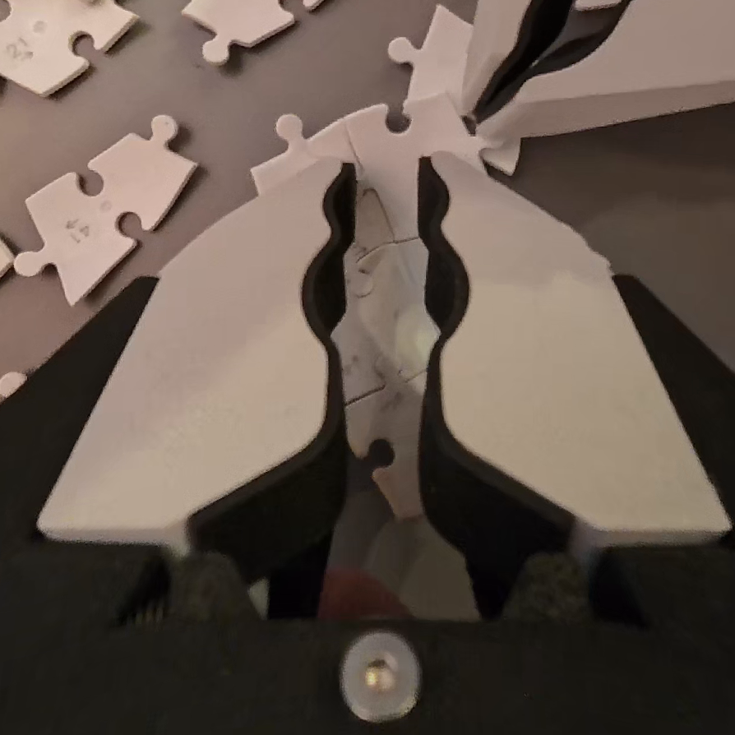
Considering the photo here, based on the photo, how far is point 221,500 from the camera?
0.230 ft

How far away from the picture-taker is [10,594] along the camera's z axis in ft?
0.212

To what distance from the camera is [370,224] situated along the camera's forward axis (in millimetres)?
147

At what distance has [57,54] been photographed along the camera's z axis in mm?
134

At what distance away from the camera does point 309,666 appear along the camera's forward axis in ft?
0.185

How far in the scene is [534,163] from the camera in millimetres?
145

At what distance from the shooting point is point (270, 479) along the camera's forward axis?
7.2 cm
